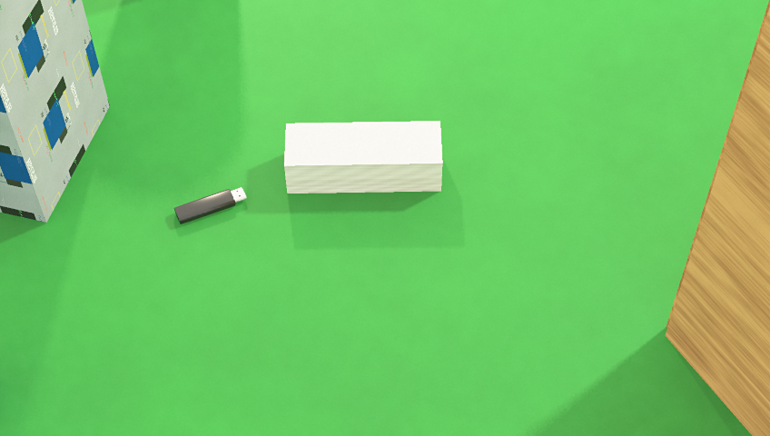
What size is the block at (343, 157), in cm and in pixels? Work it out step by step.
Real span ≈ 8.7 cm
Edges: (284, 158), (441, 156)
Span in the image = √((441 − 284)² + (158 − 156)²) = 157 px
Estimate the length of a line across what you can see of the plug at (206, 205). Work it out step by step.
Real span ≈ 3.9 cm
Edges: (177, 216), (243, 193)
Span in the image = √((243 − 177)² + (216 − 193)²) = 70 px
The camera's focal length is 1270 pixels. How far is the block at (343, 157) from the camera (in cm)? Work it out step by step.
Distance = focal length × real span / span in the image = 1270 × 8.7 / 157 = 70.4 cm
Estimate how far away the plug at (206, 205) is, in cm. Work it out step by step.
Distance = focal length × real span / span in the image = 1270 × 3.9 / 70 = 70.8 cm
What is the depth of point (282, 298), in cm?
67.6
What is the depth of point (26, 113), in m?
0.656
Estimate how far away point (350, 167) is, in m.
0.702
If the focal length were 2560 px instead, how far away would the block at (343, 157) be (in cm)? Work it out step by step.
Distance = focal length × real span / span in the image = 2560 × 8.7 / 157 = 141.9 cm
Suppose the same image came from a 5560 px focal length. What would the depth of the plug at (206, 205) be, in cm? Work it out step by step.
Distance = focal length × real span / span in the image = 5560 × 3.9 / 70 = 309.8 cm
